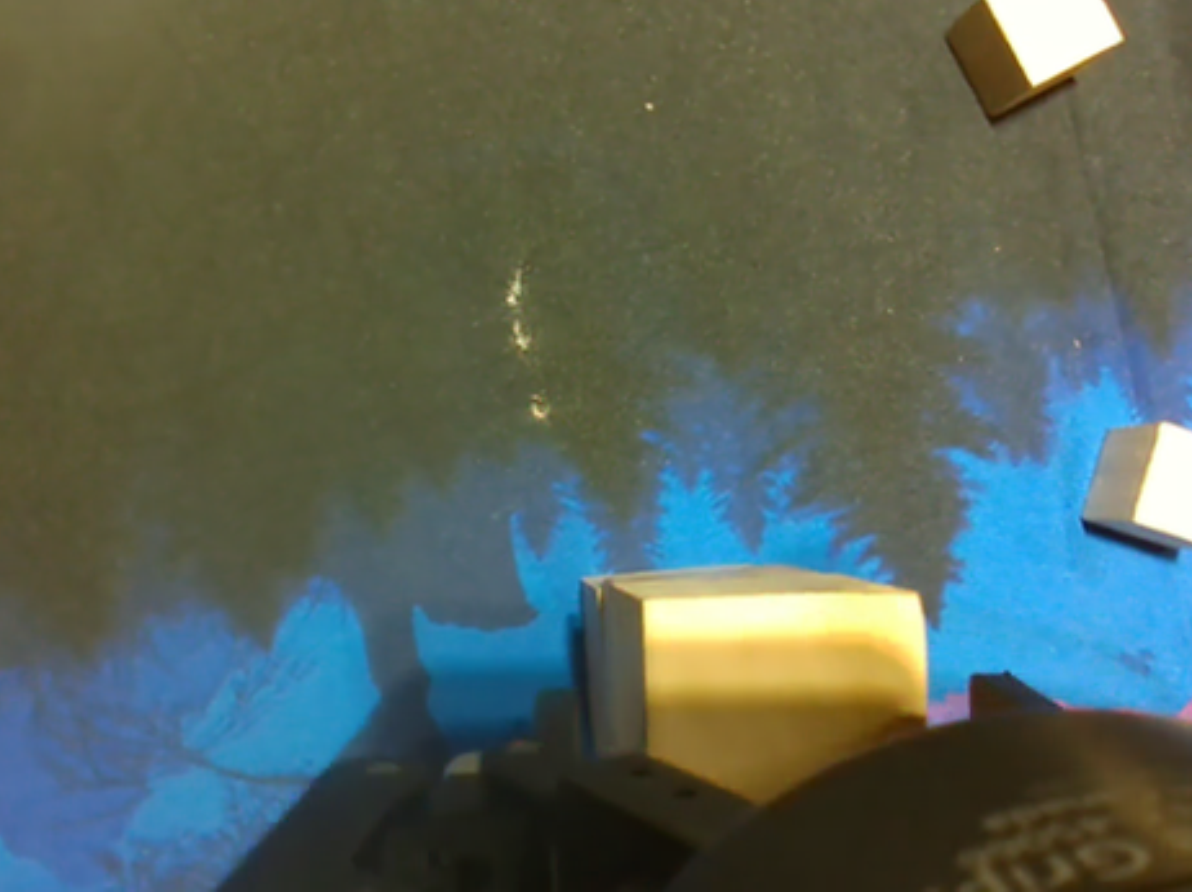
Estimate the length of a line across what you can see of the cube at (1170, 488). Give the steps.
Actual size ≈ 3.3 cm
Edges: (1152, 543), (1190, 431)
Apparent size = √((1190 - 1152)² + (543 - 431)²) = 118 px
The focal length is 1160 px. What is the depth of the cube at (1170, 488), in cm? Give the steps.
Distance = focal length × actual size / apparent size = 1160 × 3.3 / 118 = 32.4 cm
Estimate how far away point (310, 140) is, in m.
0.34
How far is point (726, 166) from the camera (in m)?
0.35
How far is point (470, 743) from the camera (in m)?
0.34
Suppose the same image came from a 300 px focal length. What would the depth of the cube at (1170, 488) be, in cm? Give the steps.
Distance = focal length × actual size / apparent size = 300 × 3.3 / 118 = 8.4 cm
